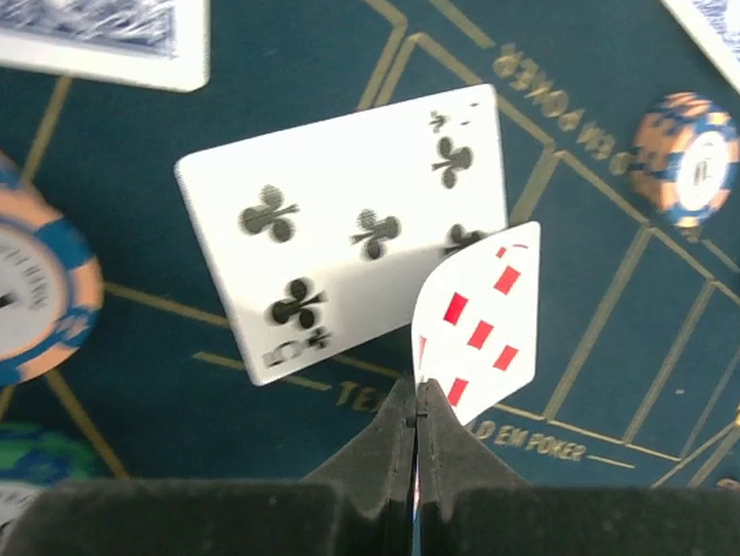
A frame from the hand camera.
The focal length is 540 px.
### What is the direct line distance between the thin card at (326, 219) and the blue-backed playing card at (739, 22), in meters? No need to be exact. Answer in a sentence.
A string stretched from the thin card at (326, 219) to the blue-backed playing card at (739, 22) would measure 0.17 meters.

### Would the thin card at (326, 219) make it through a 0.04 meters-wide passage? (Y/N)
N

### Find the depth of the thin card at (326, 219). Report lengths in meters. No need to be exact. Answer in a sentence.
The depth of the thin card at (326, 219) is 0.14 meters.

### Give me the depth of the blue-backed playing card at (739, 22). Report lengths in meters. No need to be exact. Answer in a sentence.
Measured from the camera, the blue-backed playing card at (739, 22) is 0.19 meters away.

